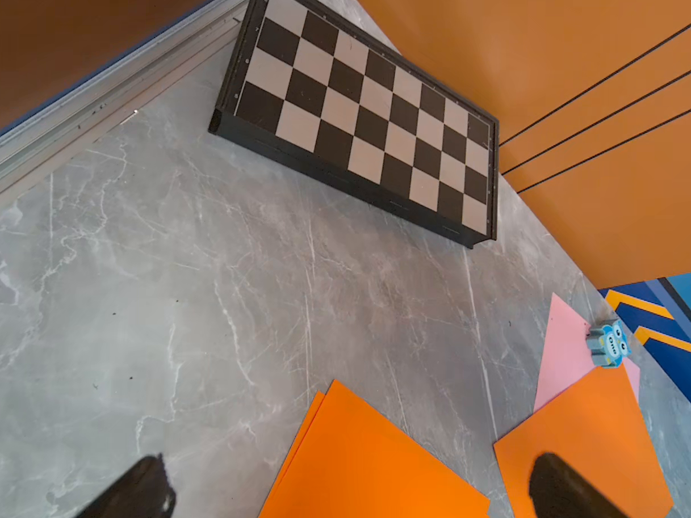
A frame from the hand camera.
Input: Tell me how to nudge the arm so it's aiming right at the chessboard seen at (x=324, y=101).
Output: Left: 2.6cm, up: 5.1cm
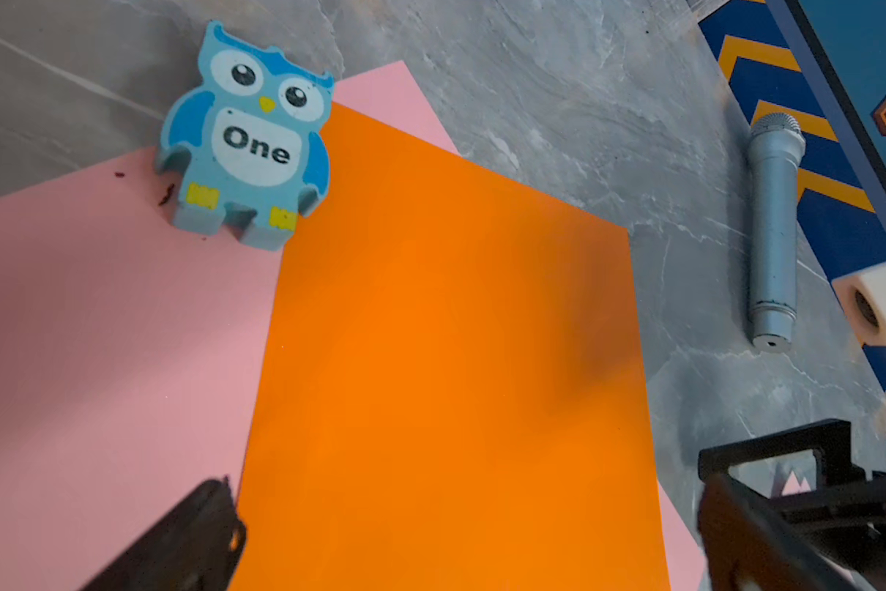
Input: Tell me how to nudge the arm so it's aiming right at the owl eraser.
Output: Left: 7.8cm, up: 3.8cm
